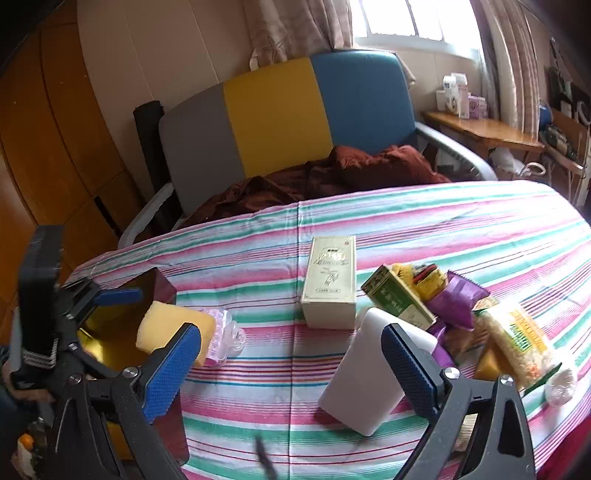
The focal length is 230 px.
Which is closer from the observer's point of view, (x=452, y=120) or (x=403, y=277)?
(x=403, y=277)

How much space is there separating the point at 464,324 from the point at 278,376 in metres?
0.188

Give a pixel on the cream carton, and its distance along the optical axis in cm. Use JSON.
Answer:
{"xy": [328, 280], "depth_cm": 22.1}

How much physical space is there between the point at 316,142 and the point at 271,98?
25.9cm

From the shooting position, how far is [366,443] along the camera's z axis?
13.6 centimetres

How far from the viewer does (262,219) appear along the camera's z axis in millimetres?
424

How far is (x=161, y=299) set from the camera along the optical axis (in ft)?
0.907

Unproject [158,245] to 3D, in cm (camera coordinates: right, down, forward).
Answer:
(-31.3, -2.8, 47.5)

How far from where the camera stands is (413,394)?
0.067m

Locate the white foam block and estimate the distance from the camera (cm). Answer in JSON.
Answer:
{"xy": [369, 387], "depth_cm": 14.0}

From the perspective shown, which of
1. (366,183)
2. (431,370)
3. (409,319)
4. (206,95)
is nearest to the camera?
(431,370)

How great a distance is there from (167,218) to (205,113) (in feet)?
1.783

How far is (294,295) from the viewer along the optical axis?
27.7 centimetres

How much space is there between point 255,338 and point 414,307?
6.72 inches

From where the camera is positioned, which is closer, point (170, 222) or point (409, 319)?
point (409, 319)

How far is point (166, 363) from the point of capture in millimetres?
78

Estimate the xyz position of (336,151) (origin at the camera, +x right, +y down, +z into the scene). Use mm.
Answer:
(150, -349, 677)

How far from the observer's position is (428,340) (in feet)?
0.409

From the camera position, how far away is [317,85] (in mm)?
691
